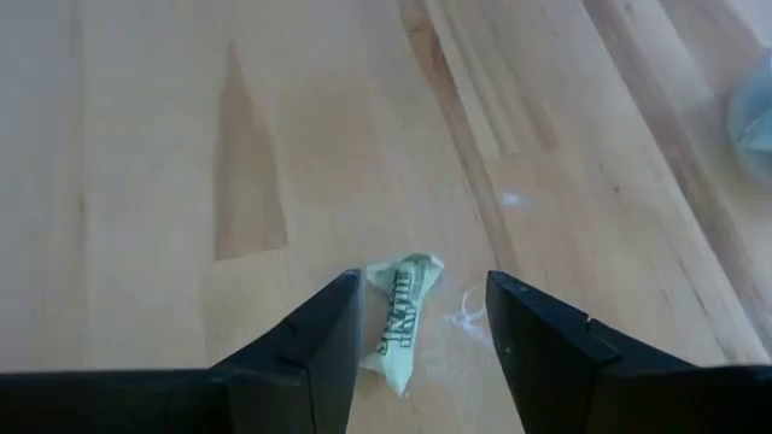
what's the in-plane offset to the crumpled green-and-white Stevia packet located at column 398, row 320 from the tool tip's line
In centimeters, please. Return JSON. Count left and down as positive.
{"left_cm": 0.7, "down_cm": 3.6}
